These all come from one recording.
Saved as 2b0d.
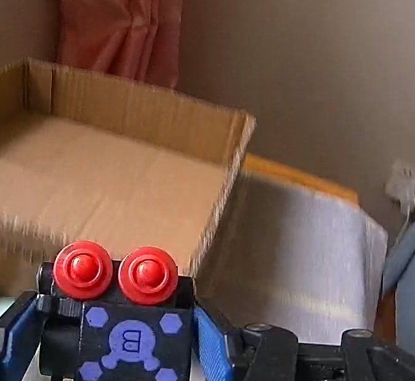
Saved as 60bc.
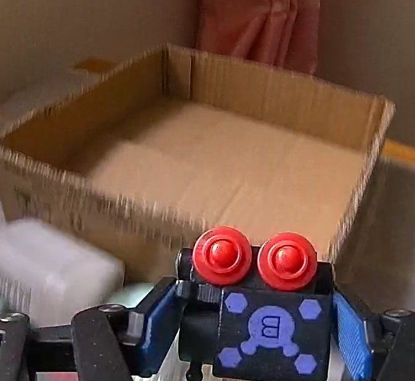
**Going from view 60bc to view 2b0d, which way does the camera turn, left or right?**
right

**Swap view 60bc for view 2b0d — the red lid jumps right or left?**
left

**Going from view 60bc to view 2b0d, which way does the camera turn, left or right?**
right

